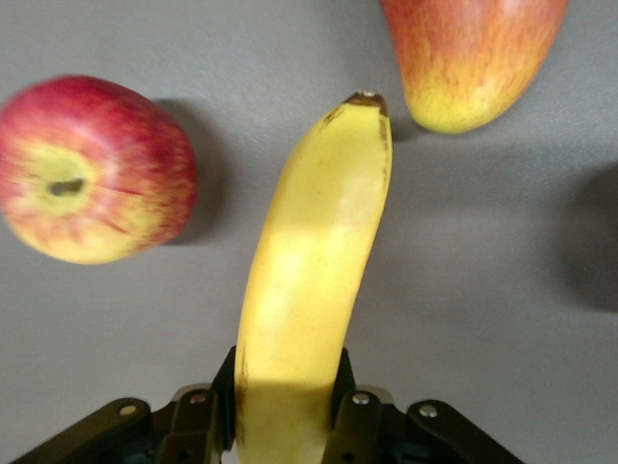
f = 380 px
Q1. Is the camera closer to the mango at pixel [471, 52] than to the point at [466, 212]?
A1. yes

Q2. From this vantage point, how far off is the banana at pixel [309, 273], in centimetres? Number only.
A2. 12.4

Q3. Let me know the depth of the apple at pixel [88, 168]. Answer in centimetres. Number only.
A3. 13.2

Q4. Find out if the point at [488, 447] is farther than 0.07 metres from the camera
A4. yes

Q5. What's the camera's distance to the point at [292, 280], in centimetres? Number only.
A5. 12.5

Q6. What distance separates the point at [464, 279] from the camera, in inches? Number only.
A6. 7.6

